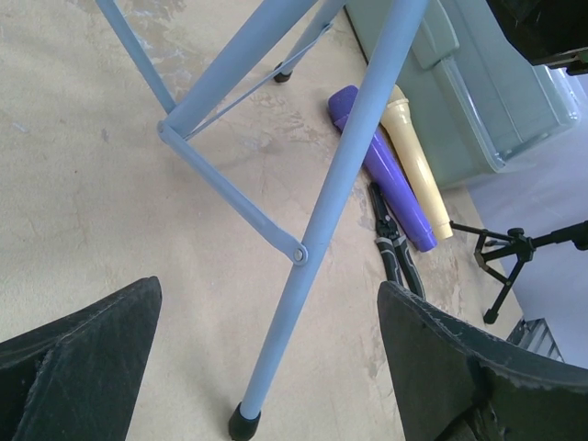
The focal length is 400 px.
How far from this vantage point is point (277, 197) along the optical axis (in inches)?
15.36

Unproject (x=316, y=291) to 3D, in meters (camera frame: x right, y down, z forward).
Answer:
(0.021, 0.068, 0.381)

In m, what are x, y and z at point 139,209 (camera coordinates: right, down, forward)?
(-0.114, -0.008, 0.288)

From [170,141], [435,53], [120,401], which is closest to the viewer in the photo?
[120,401]

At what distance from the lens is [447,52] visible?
52.8cm

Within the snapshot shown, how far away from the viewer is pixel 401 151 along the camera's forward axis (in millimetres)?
565

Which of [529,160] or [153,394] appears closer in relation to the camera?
[153,394]

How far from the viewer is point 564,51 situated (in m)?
0.193

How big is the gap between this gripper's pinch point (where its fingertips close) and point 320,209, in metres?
0.059

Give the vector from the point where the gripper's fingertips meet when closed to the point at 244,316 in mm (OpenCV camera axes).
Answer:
(-30, 52, 169)

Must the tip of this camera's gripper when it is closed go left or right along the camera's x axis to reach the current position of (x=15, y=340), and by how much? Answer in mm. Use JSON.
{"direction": "left", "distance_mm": 52}

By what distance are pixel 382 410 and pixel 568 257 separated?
519mm

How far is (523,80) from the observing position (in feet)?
1.613

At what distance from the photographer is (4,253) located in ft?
0.732

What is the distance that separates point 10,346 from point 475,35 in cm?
59.1

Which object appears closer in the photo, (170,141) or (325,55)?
(170,141)

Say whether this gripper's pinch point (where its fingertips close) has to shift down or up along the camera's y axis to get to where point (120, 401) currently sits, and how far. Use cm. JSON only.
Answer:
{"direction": "down", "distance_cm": 2.6}

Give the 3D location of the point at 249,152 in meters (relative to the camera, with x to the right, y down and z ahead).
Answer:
(-0.044, -0.067, 0.387)

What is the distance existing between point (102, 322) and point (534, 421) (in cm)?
9.4

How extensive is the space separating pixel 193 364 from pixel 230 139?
8.05 inches

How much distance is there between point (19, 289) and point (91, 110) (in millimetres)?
139

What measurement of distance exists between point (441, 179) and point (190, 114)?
42.6cm

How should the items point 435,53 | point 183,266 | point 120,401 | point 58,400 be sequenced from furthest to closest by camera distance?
point 435,53 → point 183,266 → point 120,401 → point 58,400

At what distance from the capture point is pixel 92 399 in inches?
3.71

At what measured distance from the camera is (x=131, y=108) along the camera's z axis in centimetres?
31.4

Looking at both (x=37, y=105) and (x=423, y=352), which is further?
(x=37, y=105)

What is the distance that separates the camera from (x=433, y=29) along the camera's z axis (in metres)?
0.534
